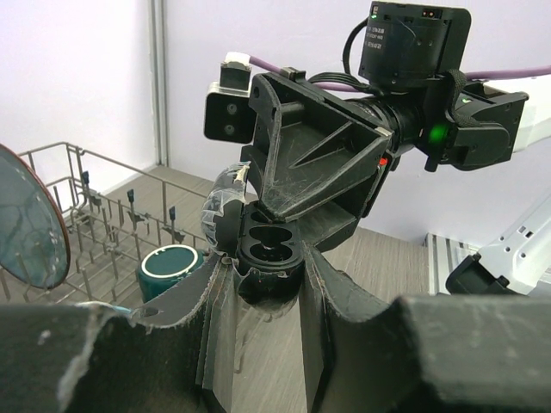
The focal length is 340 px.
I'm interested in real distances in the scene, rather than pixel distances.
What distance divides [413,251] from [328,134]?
0.599 m

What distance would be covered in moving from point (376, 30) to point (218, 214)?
7.66 inches

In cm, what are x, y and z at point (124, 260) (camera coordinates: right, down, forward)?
(-25.9, 8.9, 57.3)

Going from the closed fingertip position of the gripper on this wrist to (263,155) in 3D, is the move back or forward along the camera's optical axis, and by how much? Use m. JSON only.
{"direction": "forward", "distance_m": 0.078}

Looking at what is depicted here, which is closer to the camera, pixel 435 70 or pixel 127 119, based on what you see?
pixel 435 70

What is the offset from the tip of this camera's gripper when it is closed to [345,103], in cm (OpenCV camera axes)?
(4.5, -8.1, 5.3)

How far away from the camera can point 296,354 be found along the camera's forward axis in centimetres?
46.9

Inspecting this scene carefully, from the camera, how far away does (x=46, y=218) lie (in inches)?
15.81

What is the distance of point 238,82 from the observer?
0.864 ft

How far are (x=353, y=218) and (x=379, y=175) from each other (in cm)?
2.9

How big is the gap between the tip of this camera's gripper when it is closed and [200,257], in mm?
289

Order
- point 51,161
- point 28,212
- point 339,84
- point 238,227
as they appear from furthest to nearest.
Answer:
point 51,161
point 28,212
point 339,84
point 238,227

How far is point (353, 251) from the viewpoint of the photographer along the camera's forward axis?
688 mm

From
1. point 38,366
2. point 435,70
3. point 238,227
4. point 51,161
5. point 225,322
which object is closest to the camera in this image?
point 38,366

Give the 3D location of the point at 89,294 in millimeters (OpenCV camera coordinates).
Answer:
(-254, 118, 455)

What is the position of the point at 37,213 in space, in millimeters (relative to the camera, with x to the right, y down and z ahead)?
(-291, 7, 407)

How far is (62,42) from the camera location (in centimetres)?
59.2

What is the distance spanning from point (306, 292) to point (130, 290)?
48.1 centimetres

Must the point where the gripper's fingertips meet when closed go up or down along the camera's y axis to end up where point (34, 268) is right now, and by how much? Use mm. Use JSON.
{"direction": "down", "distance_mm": 64}

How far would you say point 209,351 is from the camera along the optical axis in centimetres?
7.6

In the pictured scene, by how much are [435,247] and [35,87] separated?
83.2cm

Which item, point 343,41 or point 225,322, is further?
point 343,41

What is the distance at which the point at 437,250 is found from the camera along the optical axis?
72.8 cm

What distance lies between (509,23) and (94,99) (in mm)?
773

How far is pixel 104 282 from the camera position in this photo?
0.524 meters

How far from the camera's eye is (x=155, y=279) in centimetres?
38.7

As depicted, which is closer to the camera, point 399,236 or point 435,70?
point 435,70
